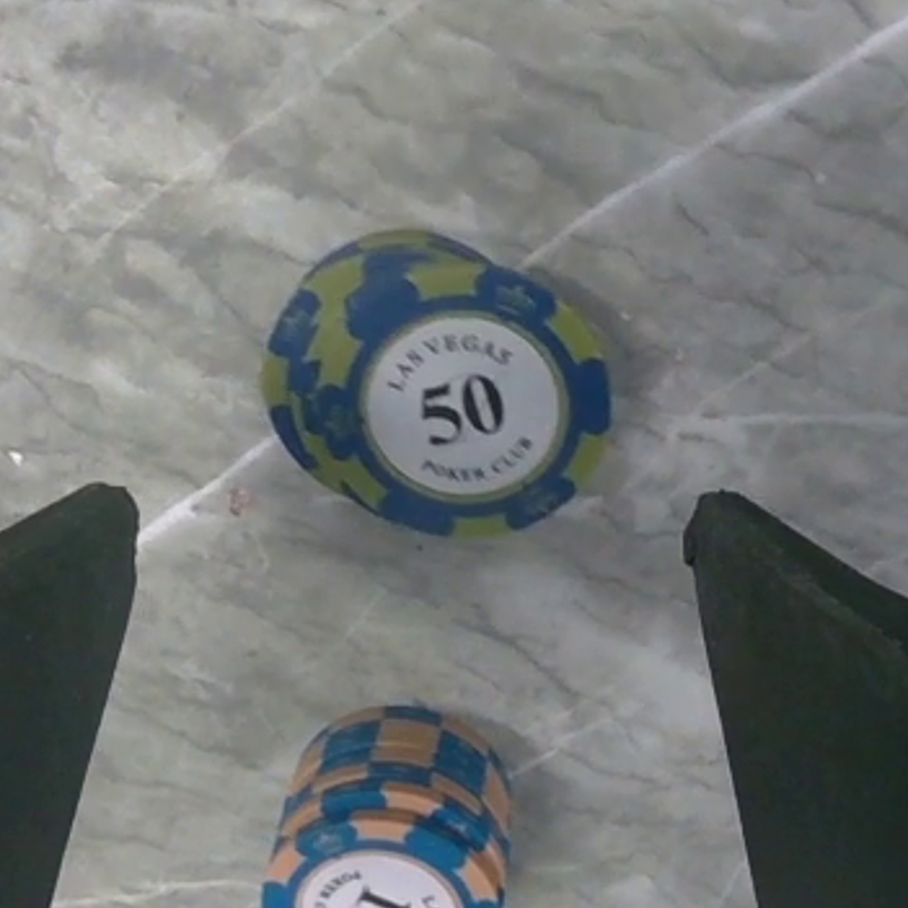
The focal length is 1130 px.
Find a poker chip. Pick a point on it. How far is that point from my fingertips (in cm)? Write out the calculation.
Where the fingertips would meet: pixel (406, 511), depth ≈ 14.9 cm
Poker chip: pixel (433, 363), depth ≈ 15.0 cm
Forward = object depth - fingertip depth = 15.0 - 14.9 = 0.1 cm
Right of the fingertips ≈ 0.4 cm
Down from the fingertips ≈ -2.0 cm
Straight-line distance = sqrt(forward^2 + right^2 + down^2) = sqrt(0.1^2 + 0.4^2 + (-2.0)^2) = 2.0 cm
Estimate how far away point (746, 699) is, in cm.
12.1
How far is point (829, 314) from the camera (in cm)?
16.8
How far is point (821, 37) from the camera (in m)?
0.15
